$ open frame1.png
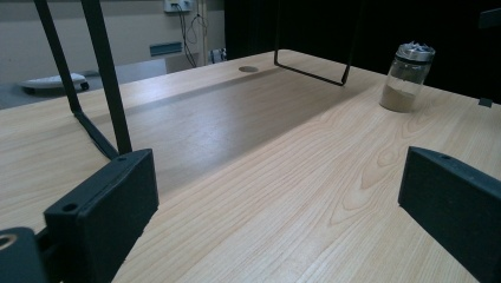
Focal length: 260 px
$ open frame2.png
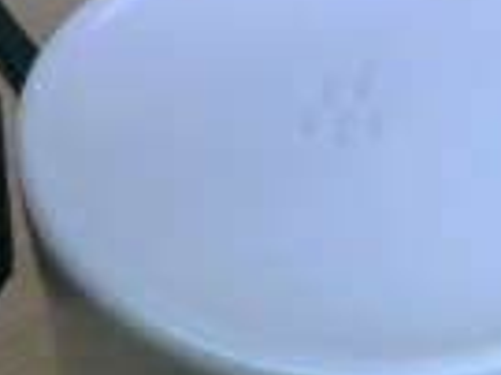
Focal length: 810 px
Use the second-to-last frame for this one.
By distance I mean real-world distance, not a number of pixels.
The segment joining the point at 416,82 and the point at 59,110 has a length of 25.0 inches.
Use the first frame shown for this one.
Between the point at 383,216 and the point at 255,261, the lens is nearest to the point at 255,261.
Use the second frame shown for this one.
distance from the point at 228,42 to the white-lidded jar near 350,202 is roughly 0.9 inches
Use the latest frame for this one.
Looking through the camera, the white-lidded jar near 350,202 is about 2.6 inches away.
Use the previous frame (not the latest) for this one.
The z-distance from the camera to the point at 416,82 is 18.2 inches.
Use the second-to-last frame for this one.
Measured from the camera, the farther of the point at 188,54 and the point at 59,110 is the point at 188,54.
